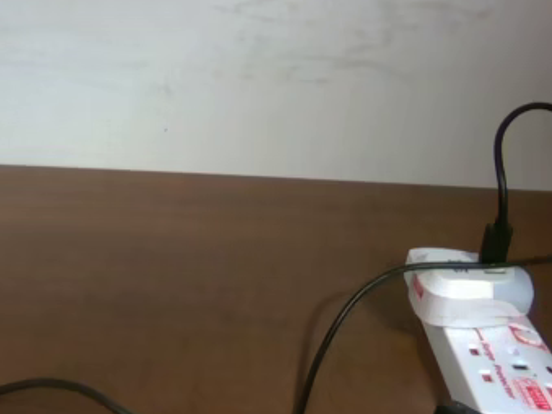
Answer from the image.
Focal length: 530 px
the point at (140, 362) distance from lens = 0.338 m.
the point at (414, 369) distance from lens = 0.365 m.
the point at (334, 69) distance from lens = 0.589 m.
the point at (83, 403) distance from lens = 0.300 m.
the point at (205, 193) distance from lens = 0.584 m.
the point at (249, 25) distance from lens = 0.564 m.
